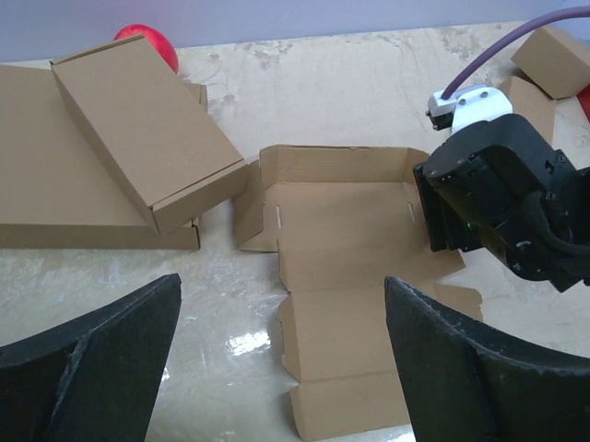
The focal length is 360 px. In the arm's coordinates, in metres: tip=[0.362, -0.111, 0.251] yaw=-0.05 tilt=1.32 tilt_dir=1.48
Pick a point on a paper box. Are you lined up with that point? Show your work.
Paper box: at (62, 202)
Going straight down, the gripper lands at: (249, 355)
Offset right in the picture: about -0.179 m
Offset up in the picture: about 0.118 m
Picture right, in the arm's axes = (cos(yaw), sin(yaw)) = (cos(-0.05), sin(-0.05)) = (0.999, -0.050)
Picture up, in the arm's axes = (-sin(yaw), cos(yaw)) = (0.050, 0.999)
Move = offset right * picture right + offset up * picture up = -0.179 * (0.999, -0.050) + 0.118 * (0.050, 0.999) = (-0.173, 0.127) m
Target = tip + move = (0.362, -0.111) + (-0.173, 0.127) = (0.189, 0.016) m
Distance to move = sqrt((-0.173)^2 + 0.127^2) = 0.215 m
Lined up (within 0.02 m)? 0.215 >= 0.02, so no
